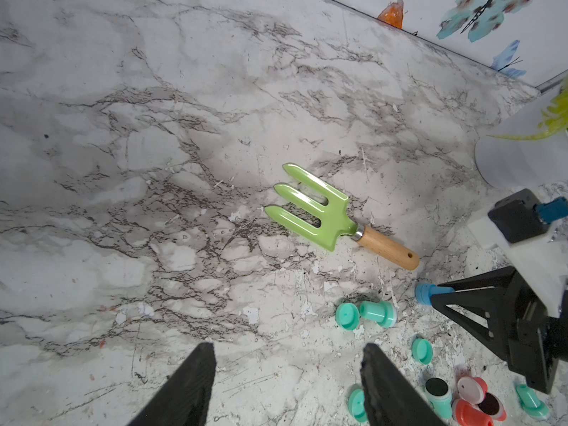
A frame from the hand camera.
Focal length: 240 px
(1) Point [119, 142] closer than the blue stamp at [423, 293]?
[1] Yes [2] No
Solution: 1
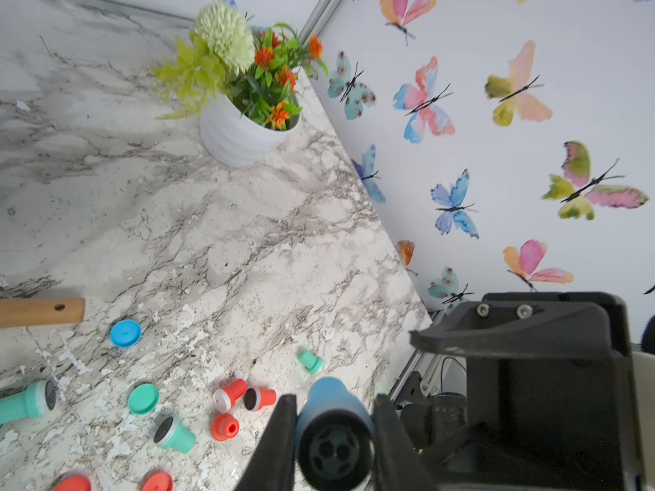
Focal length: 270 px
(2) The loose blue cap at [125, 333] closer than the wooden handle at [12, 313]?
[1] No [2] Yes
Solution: 1
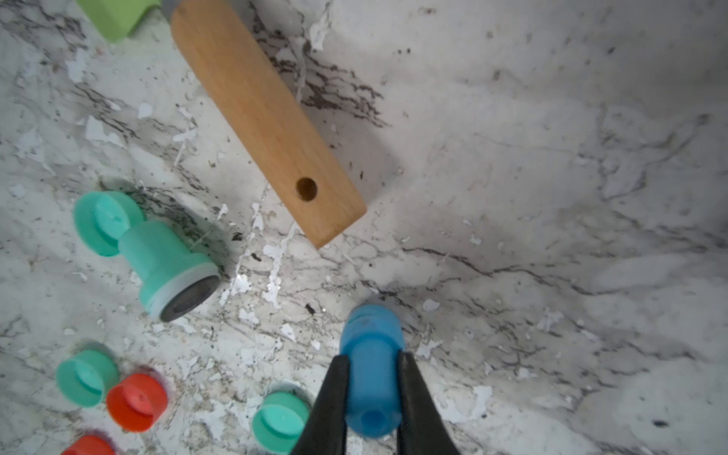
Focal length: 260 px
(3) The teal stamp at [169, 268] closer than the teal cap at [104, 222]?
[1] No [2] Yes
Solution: 2
